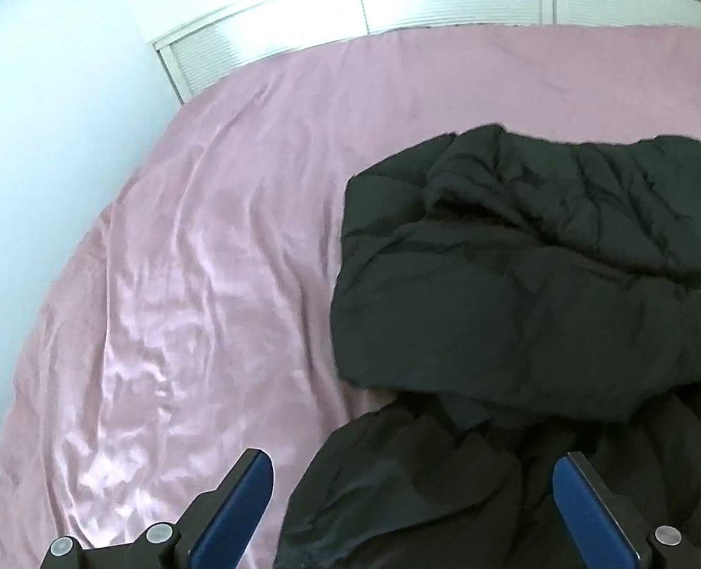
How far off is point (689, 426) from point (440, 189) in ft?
0.906

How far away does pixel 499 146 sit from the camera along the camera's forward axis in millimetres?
338

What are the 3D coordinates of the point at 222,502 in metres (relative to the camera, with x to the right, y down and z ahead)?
(-0.034, 0.051, 0.080)

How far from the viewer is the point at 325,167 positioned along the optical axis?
1.899 feet

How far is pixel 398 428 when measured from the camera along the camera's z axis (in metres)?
0.241

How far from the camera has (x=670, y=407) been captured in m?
0.203

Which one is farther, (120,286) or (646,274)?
(120,286)

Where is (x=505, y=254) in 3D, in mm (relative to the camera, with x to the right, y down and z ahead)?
(122, -27, 291)

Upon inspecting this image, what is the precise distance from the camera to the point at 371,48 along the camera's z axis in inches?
37.04

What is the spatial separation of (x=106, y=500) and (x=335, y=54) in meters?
1.123

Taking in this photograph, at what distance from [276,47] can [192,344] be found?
4.233 feet

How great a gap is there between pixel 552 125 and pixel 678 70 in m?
0.555

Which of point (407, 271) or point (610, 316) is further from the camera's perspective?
point (407, 271)

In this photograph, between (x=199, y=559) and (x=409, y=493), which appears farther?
(x=409, y=493)

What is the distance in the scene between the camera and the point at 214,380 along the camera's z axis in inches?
14.31

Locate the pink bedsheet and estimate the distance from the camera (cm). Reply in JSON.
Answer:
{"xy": [186, 274], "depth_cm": 48.1}

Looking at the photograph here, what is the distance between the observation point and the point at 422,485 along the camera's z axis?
21.1cm

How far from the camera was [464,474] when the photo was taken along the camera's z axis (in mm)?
214
